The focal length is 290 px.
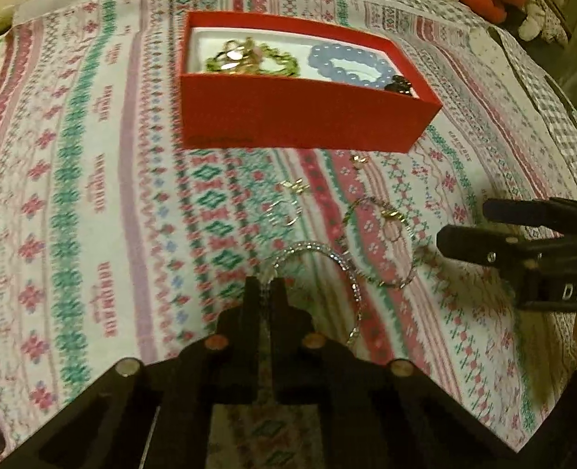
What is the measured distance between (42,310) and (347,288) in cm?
16.9

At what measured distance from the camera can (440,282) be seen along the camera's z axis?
17.2 centimetres

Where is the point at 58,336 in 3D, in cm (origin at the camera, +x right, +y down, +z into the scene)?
(-11.5, 5.5, 10.3)

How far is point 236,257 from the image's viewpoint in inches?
5.76

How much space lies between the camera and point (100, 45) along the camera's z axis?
0.186 m

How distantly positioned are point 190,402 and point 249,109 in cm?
14.2

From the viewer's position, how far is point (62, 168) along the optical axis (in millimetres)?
135

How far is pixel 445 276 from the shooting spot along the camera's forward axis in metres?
0.175

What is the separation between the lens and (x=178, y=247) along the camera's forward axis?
140mm

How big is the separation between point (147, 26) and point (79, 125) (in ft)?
0.561

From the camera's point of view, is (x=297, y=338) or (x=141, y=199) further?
(x=141, y=199)

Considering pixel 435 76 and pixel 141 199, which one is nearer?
pixel 141 199

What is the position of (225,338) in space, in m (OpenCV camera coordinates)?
(-0.019, 0.032, 0.082)

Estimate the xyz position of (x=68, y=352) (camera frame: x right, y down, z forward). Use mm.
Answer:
(-108, 62, 102)

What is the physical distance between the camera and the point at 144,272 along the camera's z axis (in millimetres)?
131

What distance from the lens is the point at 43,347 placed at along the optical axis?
0.098 metres

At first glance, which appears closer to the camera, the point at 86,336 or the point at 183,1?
the point at 86,336

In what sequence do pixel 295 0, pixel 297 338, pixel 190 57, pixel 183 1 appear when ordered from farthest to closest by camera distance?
pixel 295 0, pixel 183 1, pixel 190 57, pixel 297 338

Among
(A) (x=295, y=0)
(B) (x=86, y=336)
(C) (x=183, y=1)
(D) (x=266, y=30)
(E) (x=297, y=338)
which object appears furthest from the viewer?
(A) (x=295, y=0)

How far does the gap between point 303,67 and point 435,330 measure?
196 millimetres

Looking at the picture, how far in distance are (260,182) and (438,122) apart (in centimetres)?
21.0

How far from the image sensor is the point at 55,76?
0.164m

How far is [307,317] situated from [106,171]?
0.140m
